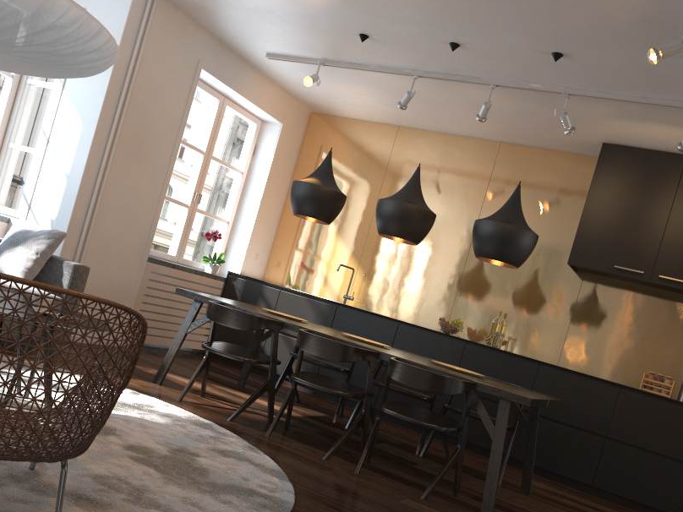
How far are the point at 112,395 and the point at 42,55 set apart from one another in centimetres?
145

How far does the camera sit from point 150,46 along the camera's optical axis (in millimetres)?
5919

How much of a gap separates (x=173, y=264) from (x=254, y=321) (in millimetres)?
2400

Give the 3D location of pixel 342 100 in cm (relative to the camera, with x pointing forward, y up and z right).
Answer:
(739, 151, 1)

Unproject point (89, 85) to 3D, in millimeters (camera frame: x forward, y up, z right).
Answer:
(5710, 1290, -1917)

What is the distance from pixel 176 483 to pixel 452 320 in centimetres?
408

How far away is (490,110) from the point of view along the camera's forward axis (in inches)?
252

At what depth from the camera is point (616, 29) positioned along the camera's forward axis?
434 cm

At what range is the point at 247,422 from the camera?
15.2ft

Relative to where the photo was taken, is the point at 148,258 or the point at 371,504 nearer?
the point at 371,504

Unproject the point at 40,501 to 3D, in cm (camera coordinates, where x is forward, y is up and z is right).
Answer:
(230, -78, -96)

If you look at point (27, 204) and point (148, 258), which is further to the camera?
point (148, 258)

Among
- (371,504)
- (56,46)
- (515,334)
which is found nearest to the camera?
(56,46)

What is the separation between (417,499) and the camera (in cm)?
389

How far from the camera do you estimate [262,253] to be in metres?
7.99

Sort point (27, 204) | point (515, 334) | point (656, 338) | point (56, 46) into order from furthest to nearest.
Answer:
point (515, 334) > point (656, 338) > point (27, 204) > point (56, 46)

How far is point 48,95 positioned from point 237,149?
13.2 m

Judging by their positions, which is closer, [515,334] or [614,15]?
[614,15]

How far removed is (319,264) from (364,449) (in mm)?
3780

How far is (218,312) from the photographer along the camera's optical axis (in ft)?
15.1

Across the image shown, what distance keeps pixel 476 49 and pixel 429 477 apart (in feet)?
9.37

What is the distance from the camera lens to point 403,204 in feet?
16.2

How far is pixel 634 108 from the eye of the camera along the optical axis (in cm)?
546
